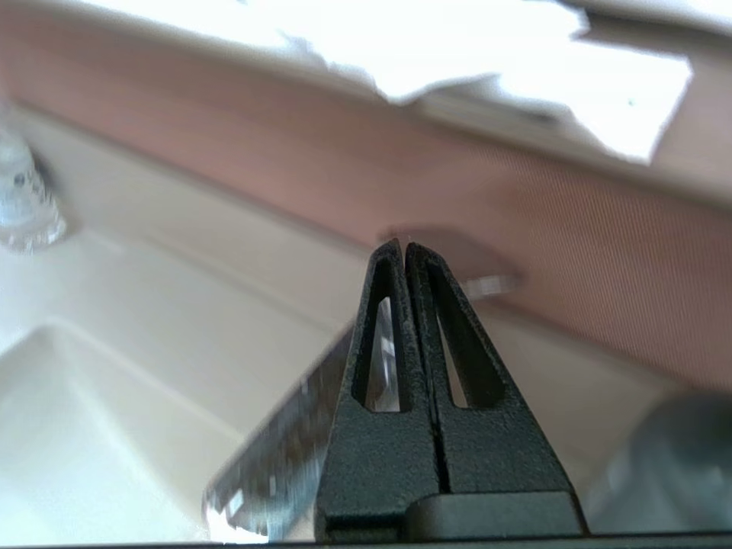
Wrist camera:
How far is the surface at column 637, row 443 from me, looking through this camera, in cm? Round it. 20 cm
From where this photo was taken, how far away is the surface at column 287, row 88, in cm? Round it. 30 cm
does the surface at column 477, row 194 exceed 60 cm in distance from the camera no
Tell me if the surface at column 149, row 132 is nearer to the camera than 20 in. yes
